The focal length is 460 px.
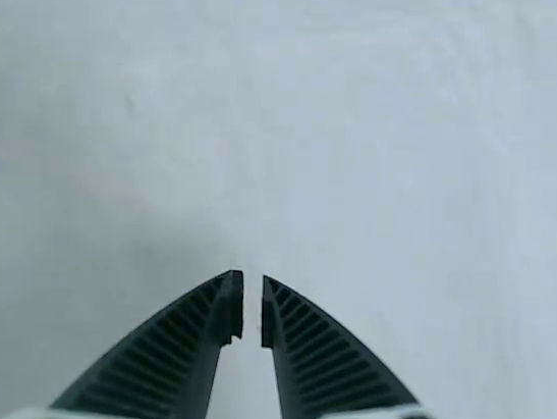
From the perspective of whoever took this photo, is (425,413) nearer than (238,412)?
Yes

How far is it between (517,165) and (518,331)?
0.060 metres

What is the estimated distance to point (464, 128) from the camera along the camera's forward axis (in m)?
0.173

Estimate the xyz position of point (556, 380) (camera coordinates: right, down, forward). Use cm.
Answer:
(9.8, 6.0, 16.1)

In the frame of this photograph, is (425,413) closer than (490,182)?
Yes

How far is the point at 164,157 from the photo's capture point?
0.588 ft

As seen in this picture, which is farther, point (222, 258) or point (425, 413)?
point (222, 258)

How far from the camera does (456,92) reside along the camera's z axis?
0.174m

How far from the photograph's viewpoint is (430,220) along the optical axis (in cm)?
17.0

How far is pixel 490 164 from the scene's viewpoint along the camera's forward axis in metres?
0.171

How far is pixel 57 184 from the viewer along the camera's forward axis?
0.181 meters

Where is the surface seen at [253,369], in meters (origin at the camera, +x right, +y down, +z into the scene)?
(-0.009, 0.059, 0.167)

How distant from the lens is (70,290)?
176mm

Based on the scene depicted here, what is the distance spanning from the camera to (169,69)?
18.3cm

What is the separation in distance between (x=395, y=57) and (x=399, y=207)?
5.7cm

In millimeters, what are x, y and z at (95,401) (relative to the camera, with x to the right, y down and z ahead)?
(-33, 35, 83)

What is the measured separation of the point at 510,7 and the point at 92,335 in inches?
7.93

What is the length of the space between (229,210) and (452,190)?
0.083 m

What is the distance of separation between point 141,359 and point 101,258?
0.092 meters

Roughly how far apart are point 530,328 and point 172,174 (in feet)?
0.467

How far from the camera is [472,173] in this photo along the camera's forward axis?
17.1 cm
